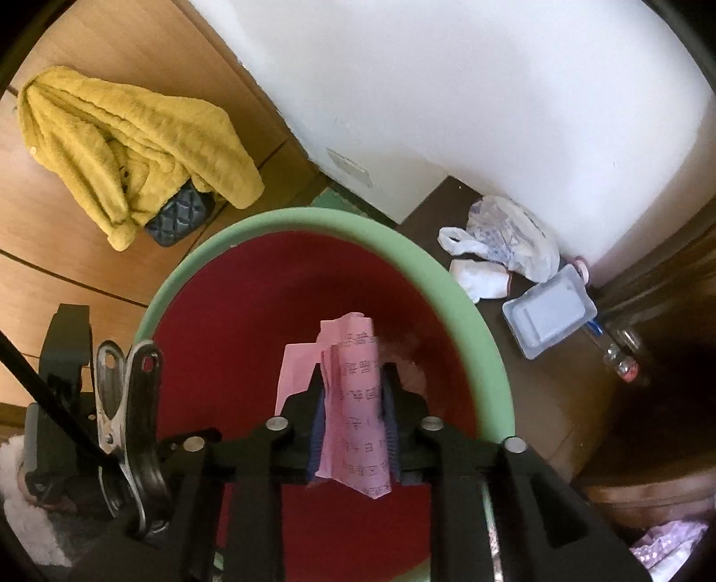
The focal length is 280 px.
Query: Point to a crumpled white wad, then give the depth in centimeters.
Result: (481, 277), 32 cm
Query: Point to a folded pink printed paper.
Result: (354, 385)
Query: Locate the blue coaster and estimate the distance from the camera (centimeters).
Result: No blue coaster in this image.
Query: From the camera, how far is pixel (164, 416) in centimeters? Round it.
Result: 16
